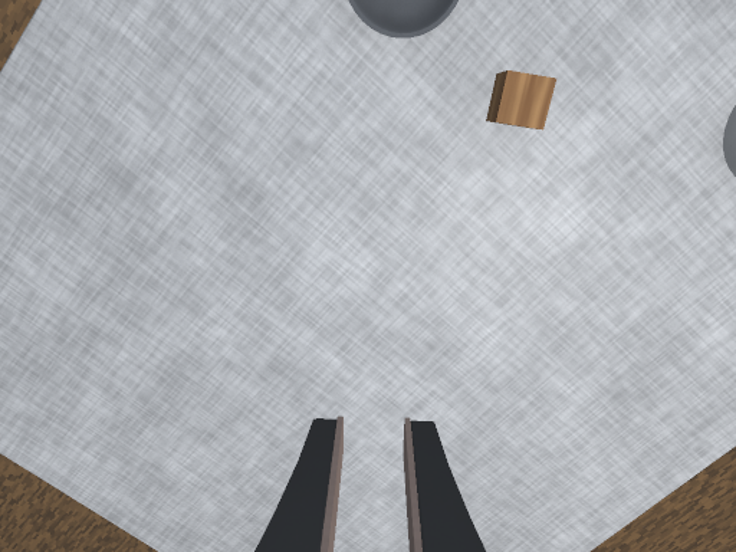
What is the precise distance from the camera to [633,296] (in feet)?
1.354

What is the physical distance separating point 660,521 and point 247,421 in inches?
64.32

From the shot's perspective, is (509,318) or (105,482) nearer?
(509,318)

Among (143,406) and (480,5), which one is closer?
(480,5)

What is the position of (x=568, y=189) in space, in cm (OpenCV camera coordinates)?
(15.8, -6.9, 38.5)

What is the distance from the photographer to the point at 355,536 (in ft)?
1.650

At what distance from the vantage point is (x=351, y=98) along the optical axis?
1.202 feet

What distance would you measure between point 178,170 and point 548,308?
1.067 feet

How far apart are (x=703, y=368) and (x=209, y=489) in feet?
1.567

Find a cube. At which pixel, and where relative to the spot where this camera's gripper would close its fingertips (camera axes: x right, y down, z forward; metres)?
[521, 99], offset (0.103, -0.157, 0.220)

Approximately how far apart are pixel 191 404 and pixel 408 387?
20.3cm

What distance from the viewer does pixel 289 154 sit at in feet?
1.249

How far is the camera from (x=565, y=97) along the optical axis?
0.363 m

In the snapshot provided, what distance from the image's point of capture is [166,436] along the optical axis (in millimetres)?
468

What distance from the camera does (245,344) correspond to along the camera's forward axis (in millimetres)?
434

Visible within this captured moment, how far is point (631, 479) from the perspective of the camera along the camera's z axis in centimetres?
47.3

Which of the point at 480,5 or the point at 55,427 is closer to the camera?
the point at 480,5

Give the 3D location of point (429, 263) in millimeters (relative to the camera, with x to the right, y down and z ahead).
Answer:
(51, -10, 407)
